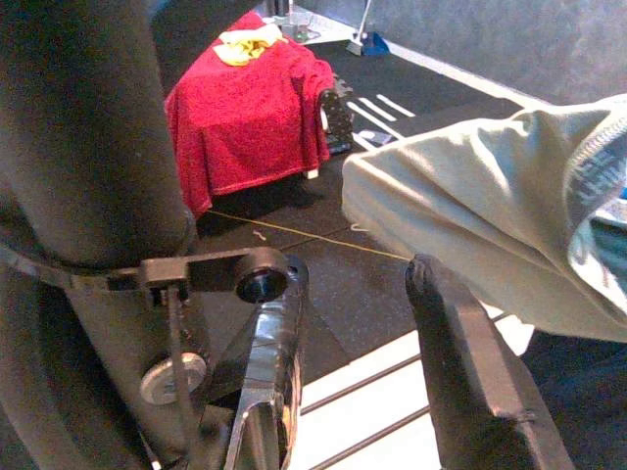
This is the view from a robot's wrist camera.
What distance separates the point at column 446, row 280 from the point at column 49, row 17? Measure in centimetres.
approximately 8.8 centimetres
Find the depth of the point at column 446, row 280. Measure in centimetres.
approximately 8.5 centimetres
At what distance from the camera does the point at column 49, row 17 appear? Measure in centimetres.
approximately 6.6 centimetres
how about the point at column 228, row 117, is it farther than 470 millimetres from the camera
yep
